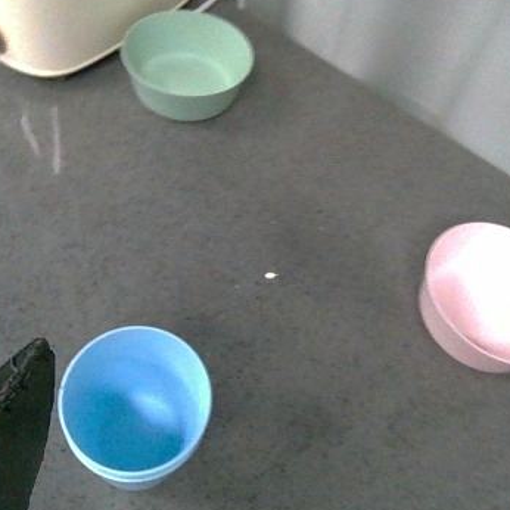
- required vertical end effector shift to the blue cup, wrist frame: Down: 20.6 centimetres
- the blue cup forward offset from the jaw tips along the gripper's pointing direction: 18.2 centimetres
- gripper lateral delta to the blue cup: Left: 7.7 centimetres
